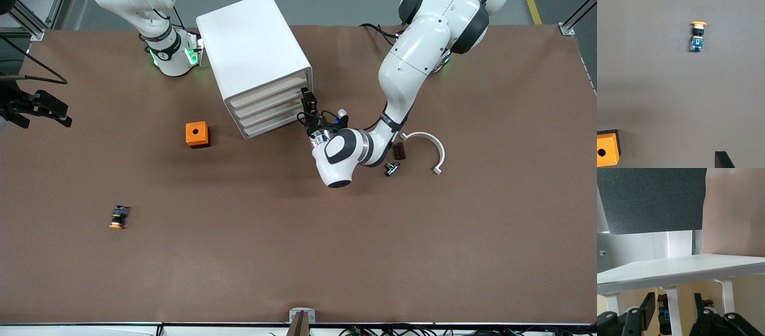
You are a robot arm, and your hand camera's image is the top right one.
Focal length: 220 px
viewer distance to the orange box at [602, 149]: 58cm
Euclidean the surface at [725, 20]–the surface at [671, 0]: 16cm
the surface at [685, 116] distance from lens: 63cm
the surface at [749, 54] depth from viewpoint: 62cm
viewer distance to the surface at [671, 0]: 58cm
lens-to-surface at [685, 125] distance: 64cm
